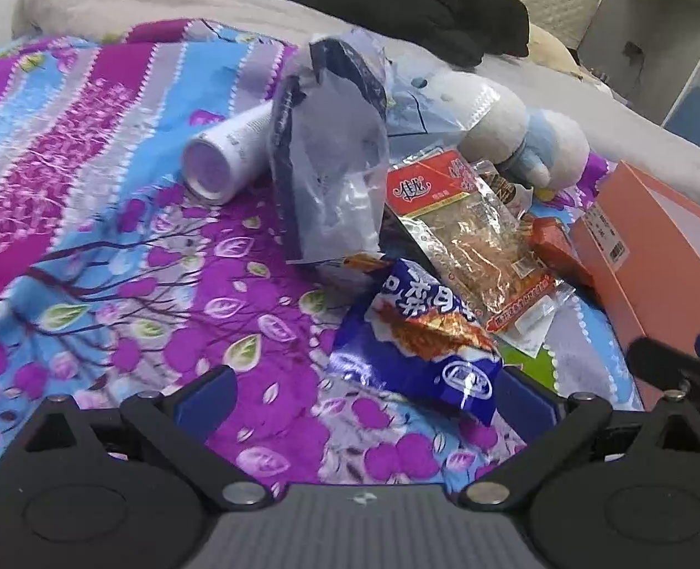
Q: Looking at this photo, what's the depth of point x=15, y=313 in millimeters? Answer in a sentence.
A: Point x=15, y=313 sits 162 mm from the camera.
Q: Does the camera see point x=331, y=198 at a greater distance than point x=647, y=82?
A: No.
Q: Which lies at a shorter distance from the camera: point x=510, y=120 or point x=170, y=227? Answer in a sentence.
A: In the depth comparison of point x=510, y=120 and point x=170, y=227, the closer one is point x=170, y=227.
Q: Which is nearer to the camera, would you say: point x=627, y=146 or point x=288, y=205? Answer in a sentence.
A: Of point x=627, y=146 and point x=288, y=205, the one in front from the camera's view is point x=288, y=205.
